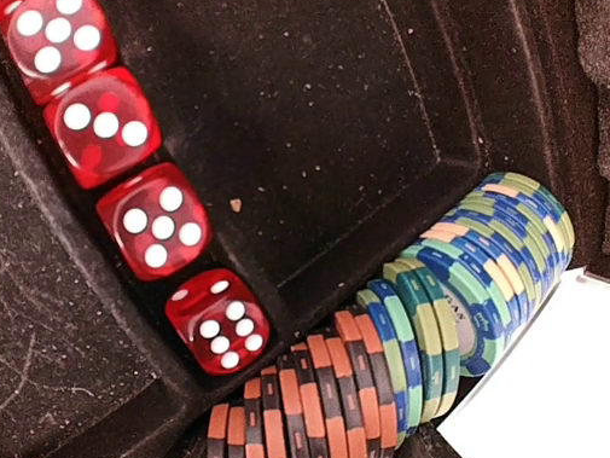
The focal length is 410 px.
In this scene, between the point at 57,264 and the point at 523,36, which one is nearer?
the point at 57,264

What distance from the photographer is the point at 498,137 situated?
111 millimetres

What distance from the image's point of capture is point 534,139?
0.104 meters

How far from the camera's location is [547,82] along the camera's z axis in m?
0.096

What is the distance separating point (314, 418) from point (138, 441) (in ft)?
0.122

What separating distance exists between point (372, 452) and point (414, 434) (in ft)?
0.055

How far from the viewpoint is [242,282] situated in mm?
72

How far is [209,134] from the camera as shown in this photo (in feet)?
0.269

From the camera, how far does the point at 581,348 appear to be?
145 millimetres

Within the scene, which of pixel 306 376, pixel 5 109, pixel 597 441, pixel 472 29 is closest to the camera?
pixel 5 109

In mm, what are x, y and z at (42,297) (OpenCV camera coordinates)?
(-51, 13, 69)

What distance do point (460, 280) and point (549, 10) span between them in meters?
0.081

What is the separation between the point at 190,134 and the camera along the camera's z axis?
8.0 cm

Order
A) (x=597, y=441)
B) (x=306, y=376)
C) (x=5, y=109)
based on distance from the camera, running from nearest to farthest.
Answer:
1. (x=5, y=109)
2. (x=306, y=376)
3. (x=597, y=441)

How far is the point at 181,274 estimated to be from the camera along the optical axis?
0.225 feet

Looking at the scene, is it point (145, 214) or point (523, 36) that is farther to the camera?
point (523, 36)

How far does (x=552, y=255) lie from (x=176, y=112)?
0.099m

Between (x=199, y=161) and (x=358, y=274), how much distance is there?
0.138ft

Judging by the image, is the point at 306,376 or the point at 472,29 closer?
the point at 306,376

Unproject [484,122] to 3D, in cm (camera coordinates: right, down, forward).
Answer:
(5.3, -3.1, 11.1)

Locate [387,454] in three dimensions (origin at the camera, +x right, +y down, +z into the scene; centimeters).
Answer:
(1.7, 4.5, 7.3)

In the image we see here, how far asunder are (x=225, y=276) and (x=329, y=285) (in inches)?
1.10

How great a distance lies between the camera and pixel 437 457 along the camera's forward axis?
0.072 m
